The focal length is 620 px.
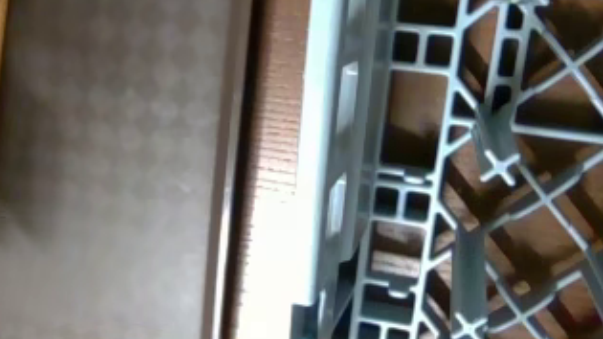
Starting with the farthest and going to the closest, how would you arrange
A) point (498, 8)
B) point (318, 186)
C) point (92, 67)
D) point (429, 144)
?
point (92, 67)
point (429, 144)
point (498, 8)
point (318, 186)

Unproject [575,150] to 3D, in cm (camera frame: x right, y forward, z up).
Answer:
(11.3, 25.8, 0.8)

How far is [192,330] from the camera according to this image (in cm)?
33.5

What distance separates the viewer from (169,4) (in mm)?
291

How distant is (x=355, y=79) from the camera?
0.21 meters

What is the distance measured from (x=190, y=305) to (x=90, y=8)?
0.525ft

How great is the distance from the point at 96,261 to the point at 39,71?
0.11 metres

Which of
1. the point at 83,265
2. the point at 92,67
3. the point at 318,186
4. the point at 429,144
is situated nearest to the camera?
the point at 318,186

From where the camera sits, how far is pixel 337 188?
0.724ft

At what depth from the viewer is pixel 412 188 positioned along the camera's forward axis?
270mm

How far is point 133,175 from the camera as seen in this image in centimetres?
31.9

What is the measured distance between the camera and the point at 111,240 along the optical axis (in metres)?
0.33

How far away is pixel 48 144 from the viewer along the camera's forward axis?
1.073 feet

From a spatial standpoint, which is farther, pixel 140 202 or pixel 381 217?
pixel 140 202

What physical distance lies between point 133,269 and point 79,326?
2.18 inches

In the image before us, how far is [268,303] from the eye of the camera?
1.053 ft

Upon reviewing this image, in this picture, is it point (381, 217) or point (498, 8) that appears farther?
point (381, 217)

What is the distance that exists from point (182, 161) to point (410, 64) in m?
0.12

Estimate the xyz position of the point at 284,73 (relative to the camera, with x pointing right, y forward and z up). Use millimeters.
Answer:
(-8, 287, 44)

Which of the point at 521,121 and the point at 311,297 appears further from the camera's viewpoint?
the point at 521,121

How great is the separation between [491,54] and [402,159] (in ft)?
0.19

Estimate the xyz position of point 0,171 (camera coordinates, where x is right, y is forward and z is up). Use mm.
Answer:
(-166, 339, -1)

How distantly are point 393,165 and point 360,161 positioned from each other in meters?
0.04
